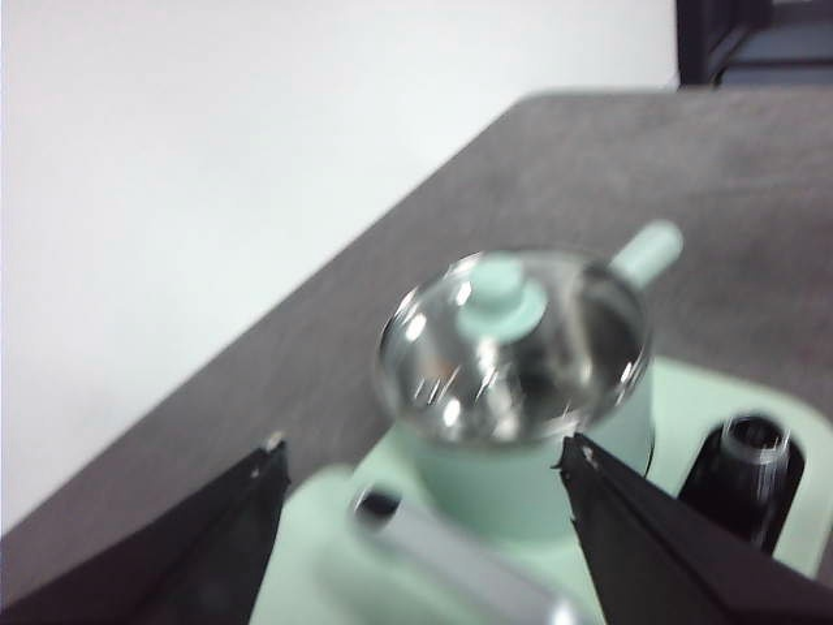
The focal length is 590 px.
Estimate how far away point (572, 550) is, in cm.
34.5
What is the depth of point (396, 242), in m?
0.750
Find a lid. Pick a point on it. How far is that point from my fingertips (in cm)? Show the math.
Where the fingertips would meet: at (431, 455), depth ≈ 12.3 cm
Lid: at (518, 318), depth ≈ 32.1 cm
Forward = object depth - fingertip depth = 32.1 - 12.3 = 19.8 cm
Right of the fingertips ≈ 4.9 cm
Down from the fingertips ≈ -2.7 cm
Distance = √(forward² + right² + down²) = √(19.8² + 4.9² + (-2.7)²) = 20.6 cm
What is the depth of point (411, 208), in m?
0.807
